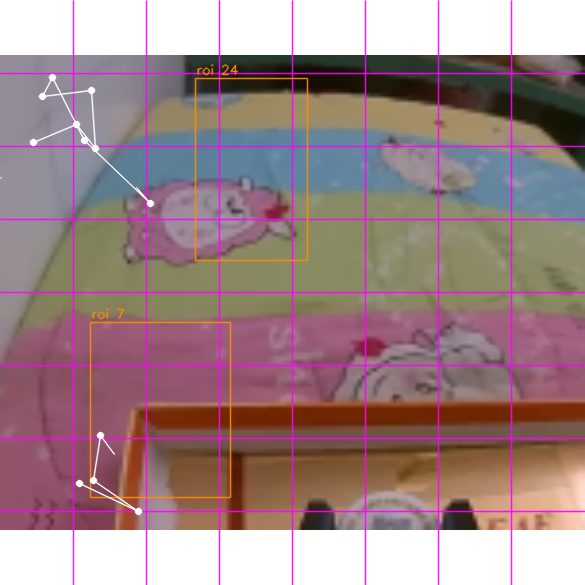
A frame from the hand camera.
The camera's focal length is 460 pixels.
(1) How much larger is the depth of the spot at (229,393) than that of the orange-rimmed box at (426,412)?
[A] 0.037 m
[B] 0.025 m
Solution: A
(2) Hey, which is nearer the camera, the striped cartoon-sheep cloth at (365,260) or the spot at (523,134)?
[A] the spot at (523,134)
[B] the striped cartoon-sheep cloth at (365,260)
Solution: B
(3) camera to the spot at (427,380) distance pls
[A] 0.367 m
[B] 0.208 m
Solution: B
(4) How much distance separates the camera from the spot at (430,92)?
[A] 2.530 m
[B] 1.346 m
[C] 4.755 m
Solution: B
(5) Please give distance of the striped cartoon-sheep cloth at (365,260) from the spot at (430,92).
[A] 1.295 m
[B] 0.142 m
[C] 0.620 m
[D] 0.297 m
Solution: A
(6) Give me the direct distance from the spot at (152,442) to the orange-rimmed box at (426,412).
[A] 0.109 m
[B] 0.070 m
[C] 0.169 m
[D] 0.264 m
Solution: A
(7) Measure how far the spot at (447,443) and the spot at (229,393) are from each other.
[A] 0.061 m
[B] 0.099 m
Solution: B
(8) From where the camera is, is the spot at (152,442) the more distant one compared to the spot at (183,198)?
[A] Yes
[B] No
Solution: B
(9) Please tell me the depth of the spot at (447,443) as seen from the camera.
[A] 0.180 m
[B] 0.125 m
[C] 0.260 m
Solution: A
